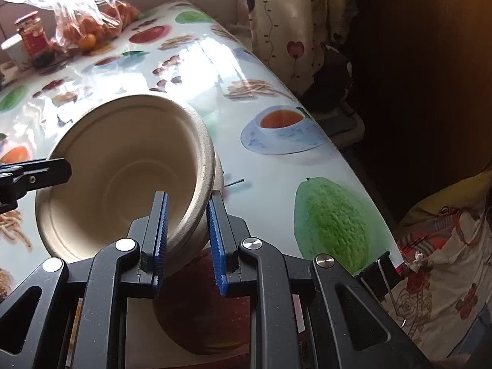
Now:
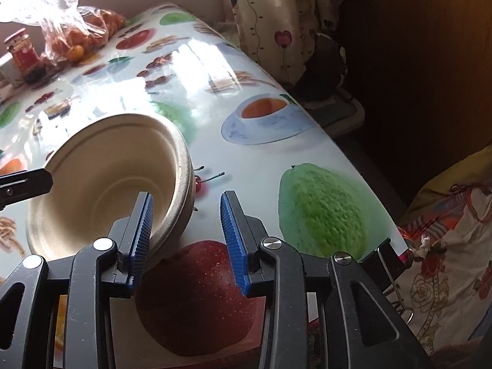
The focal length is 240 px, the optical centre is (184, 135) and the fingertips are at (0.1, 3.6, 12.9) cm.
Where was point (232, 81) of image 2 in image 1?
[251, 89]
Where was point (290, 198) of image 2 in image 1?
[305, 209]
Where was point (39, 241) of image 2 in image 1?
[51, 235]
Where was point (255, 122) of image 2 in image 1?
[273, 133]
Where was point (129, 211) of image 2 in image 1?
[148, 210]
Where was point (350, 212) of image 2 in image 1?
[356, 226]
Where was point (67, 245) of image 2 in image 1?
[77, 239]
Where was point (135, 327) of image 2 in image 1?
[151, 325]
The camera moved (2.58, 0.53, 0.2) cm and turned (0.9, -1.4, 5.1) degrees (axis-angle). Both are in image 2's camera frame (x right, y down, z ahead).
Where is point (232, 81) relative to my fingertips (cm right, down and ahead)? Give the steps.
Match in image 1: (251, 89)
Lens distortion: small
Corrected for the turn = (251, 89) rotated by (-0.9, 1.4, -5.1) degrees = (253, 87)
Parallax in x = 253 - 232 = 21 px
Pixels from centre = 253 - 184 = 69 px
Depth = (focal length × move right - pixels from centre × move ahead) / parallax = (240 × 2.58 - 69 × 0.2) / 21 = (619.2 - 13.8) / 21 = 605.4 / 21 = 28.8 cm
Right of the camera ≈ 5.9 cm
Down from the camera ≈ -6.8 cm
Offset = (right, down, depth) - fingertips = (5.9, -6.8, 28.8) - (0.1, 3.6, 12.9) = (5.8, -10.4, 15.9) cm
Between the fingers? no
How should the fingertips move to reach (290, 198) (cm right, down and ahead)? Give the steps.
Match in image 1: (305, 209)
Lens distortion: too large to triangulate
Depth by eye ≈ 16.1 cm
Right of the camera ≈ 7.8 cm
Down from the camera ≈ 4.7 cm
Offset = (right, down, depth) - fingertips = (7.8, 4.7, 16.1) - (0.1, 3.6, 12.9) = (7.7, 1.1, 3.2) cm
Between the fingers? no
